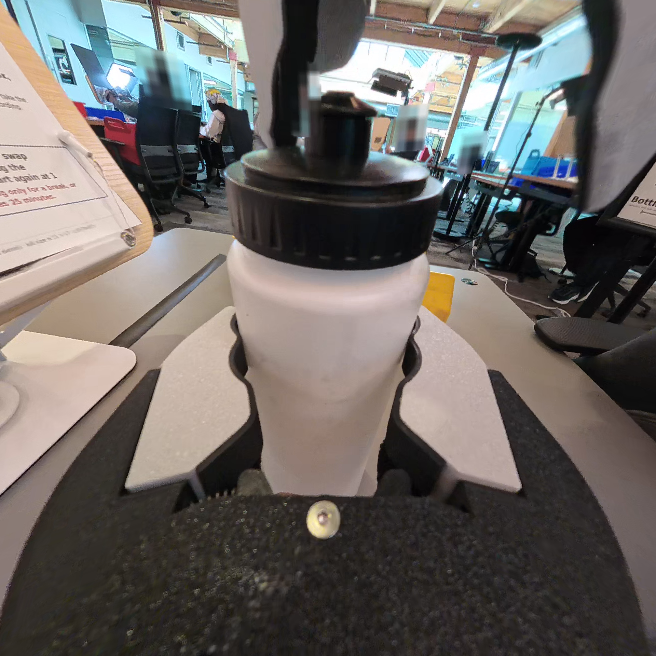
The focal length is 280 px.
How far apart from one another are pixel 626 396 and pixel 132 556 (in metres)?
0.49

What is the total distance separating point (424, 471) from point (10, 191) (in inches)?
10.67

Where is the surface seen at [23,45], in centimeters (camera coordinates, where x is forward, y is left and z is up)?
(21.0, 23.3, 21.5)

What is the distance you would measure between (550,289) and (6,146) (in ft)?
11.18

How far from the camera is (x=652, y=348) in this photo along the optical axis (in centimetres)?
31.9

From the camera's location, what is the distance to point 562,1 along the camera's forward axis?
420.9 centimetres

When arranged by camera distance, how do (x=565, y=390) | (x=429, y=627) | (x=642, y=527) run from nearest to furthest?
(x=429, y=627), (x=642, y=527), (x=565, y=390)

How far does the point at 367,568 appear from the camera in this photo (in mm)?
43

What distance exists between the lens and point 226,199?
3861 millimetres

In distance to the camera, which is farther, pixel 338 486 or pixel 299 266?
pixel 338 486

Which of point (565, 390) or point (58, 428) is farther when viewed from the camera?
point (565, 390)

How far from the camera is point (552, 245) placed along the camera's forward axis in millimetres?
3874

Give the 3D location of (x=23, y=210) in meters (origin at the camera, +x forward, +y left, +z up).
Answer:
(0.173, 0.191, 0.074)

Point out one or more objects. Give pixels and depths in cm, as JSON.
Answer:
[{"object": "white bottle", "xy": [326, 347], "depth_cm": 8.4}, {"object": "black ribbed lid", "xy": [330, 220], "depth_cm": 6.3}, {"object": "yellow bin", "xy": [438, 294], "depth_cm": 35.1}, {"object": "grey desk", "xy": [497, 330], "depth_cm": 44.8}]

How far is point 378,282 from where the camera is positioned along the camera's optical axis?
0.08 meters

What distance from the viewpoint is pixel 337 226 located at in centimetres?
6.4

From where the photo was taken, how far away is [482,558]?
0.04 meters

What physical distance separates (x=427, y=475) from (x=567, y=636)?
0.03m
